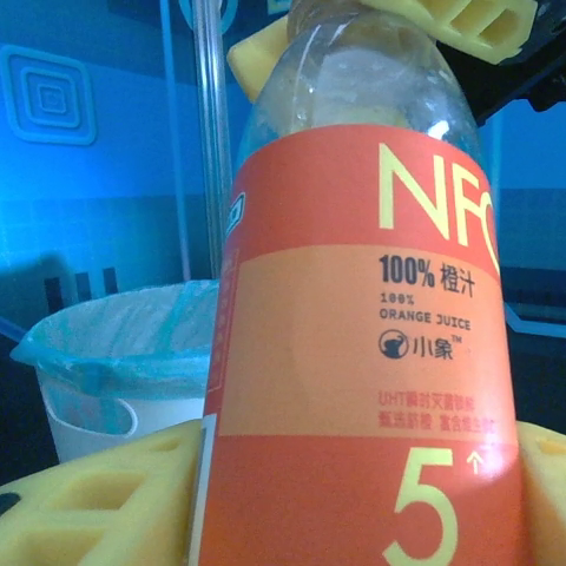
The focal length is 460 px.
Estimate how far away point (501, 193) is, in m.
0.645
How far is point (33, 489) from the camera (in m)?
0.064
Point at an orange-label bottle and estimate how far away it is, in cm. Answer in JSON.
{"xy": [361, 403], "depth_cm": 6.6}
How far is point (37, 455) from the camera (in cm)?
62.6
